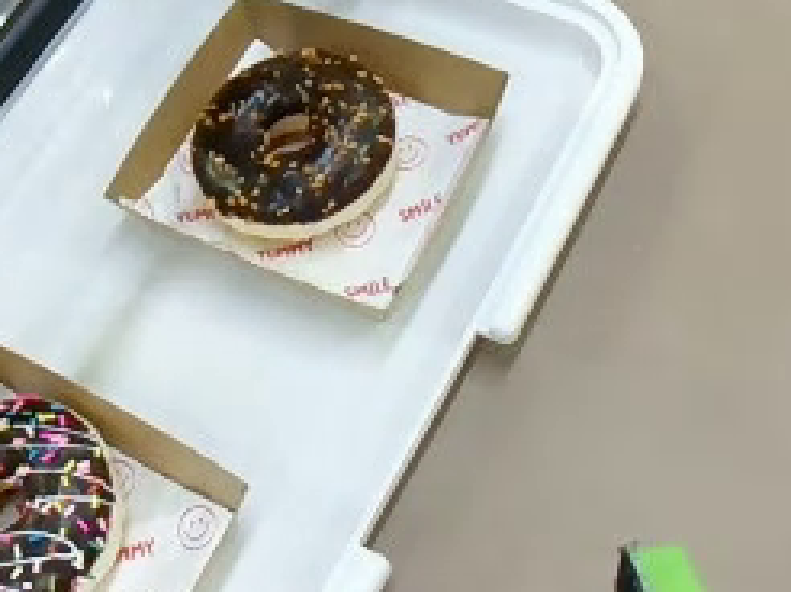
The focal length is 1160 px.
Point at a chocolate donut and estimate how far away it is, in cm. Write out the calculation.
Location: (294, 143)
Opposite edges: (202, 191), (389, 97)
Span in pixels = sqrt((389 - 202)**2 + (191 - 97)**2) = 209 px
Physical span ~ 9.2 cm
Depth = focal length * physical span / span in pixels = 1160 * 9.2 / 209 = 51.1 cm
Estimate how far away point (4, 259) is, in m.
0.535
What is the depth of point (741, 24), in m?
0.535
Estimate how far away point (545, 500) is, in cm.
44.4
